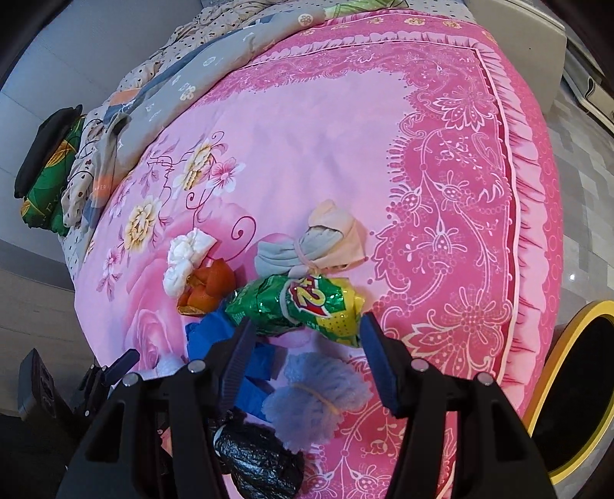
### Which one is more distant from the lens: the point at (285, 118) or the point at (449, 280)?
Looks like the point at (285, 118).

### Tell me the distance between the point at (124, 352) and the point at (235, 161).
Roughly 33 centimetres in a straight line.

### If I'm looking through this camera, how far away is the point at (268, 408)?
13 centimetres from the camera.

### Of the point at (219, 355) and the point at (124, 352), which lies nearer to the camera?
Closer: the point at (219, 355)

### How far does the point at (235, 161) lie from the point of view of this shot?
The camera is 29 centimetres from the point at (235, 161).

### So how far away from us is the point at (211, 196) in this picture?
Close to 29 centimetres.

